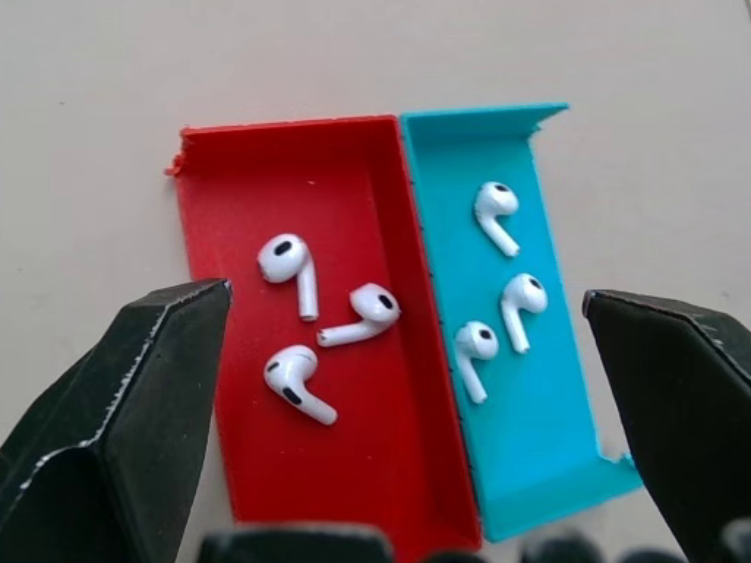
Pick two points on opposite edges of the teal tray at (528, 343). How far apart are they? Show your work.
Actual size ~ 14.9 cm
Opposite edges: (482, 108), (562, 517)
Size in the image = sqrt((562 - 482)**2 + (517 - 108)**2) = 417 px
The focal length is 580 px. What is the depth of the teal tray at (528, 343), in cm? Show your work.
Depth = focal length * actual size / size in the image = 580 * 14.9 / 417 = 20.7 cm
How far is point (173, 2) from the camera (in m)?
0.21
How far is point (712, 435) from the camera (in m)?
0.07
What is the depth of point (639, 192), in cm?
26.7
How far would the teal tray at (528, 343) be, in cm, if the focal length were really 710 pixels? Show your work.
Depth = focal length * actual size / size in the image = 710 * 14.9 / 417 = 25.4 cm
